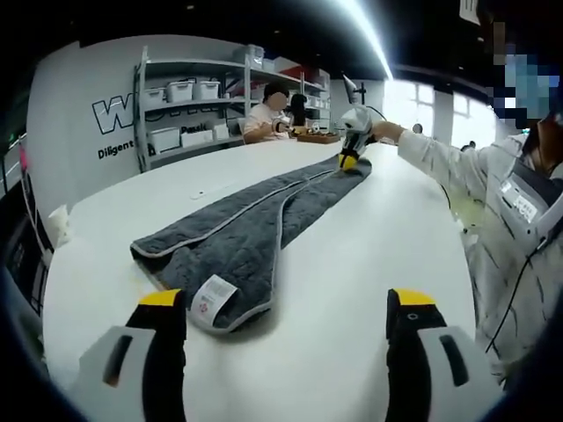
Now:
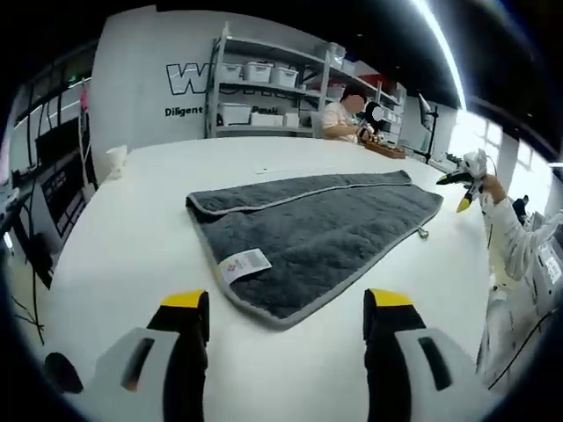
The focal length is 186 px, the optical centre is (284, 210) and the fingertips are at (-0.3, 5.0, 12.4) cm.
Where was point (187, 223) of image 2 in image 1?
[141, 276]
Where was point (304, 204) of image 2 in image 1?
[247, 219]
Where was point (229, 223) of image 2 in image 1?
[179, 262]
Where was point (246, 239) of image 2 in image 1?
[201, 274]
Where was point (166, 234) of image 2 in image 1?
[124, 292]
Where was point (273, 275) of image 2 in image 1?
[242, 295]
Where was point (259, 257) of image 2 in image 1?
[220, 283]
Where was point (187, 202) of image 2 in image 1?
[133, 253]
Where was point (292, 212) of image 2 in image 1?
[236, 232]
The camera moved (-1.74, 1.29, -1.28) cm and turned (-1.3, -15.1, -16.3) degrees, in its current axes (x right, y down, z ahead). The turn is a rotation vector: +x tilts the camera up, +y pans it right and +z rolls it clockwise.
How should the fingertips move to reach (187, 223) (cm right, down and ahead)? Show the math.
Match in image 1: (141, 276)
Lens distortion: too large to triangulate
Estimated depth: about 25.7 cm
Right of the camera: about -14.8 cm
Down from the camera: about 2.0 cm
Offset = (right, down, depth) - fingertips = (-14.8, 2.0, 25.7) - (-0.3, 5.0, 12.4) = (-14.5, -3.0, 13.3) cm
Would closing now pinch that exact spot? no
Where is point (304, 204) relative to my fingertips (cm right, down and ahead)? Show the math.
Match in image 1: (247, 219)
Lens distortion: small
Without the rotation = (247, 219) rotated by (1.3, 15.1, 16.3) degrees = (295, 211)
Shift in x = 295 - 304 = -9 px, too small to triangulate
Estimated depth: about 33.6 cm
Right of the camera = (x - centre x) * depth / focal length = (304 - 284) * 33.6 / 186 = 3.6 cm
Down from the camera = (y - centre y) * depth / focal length = (204 - 210) * 33.6 / 186 = -1.1 cm
Offset = (right, down, depth) - fingertips = (3.6, -1.1, 33.6) - (-0.3, 5.0, 12.4) = (3.9, -6.1, 21.2) cm
Would closing now pinch that exact spot? no
